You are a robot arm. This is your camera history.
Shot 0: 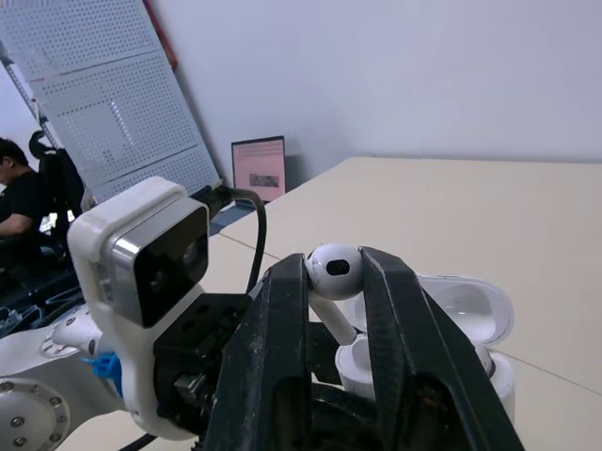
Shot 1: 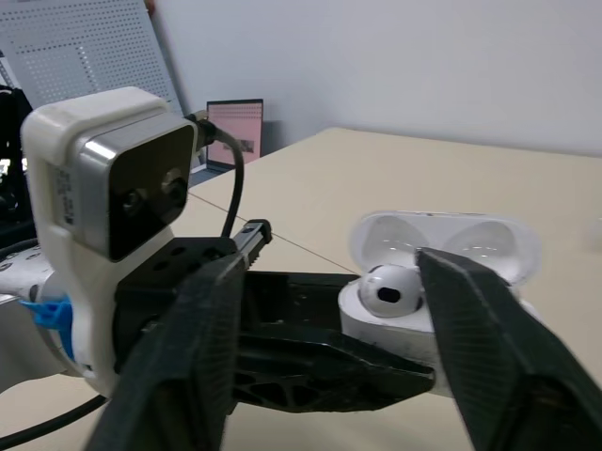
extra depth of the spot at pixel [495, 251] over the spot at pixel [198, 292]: 29 millimeters.
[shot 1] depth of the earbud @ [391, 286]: 102 millimeters.
